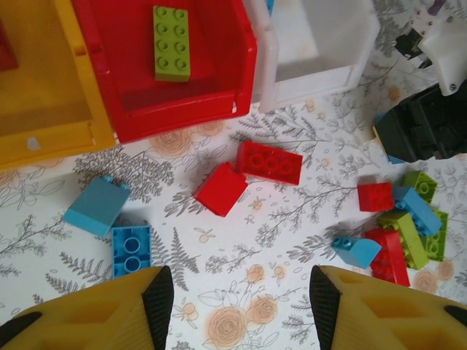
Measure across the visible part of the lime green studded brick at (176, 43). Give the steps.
Real span: about 3.2 cm
Endpoints: (154, 44), (189, 43)
Span in pixels = sqrt((189 - 154)^2 + (44 - 43)^2) = 35 px
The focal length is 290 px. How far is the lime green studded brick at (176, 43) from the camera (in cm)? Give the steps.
Distance from the camera = focal length * real span / span in pixels = 290 * 3.2 / 35 = 26.5 cm
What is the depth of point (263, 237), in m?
0.296
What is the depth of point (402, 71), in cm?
37.3
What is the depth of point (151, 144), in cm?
26.9
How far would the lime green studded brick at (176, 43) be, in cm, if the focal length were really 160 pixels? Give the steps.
Distance from the camera = focal length * real span / span in pixels = 160 * 3.2 / 35 = 14.6 cm
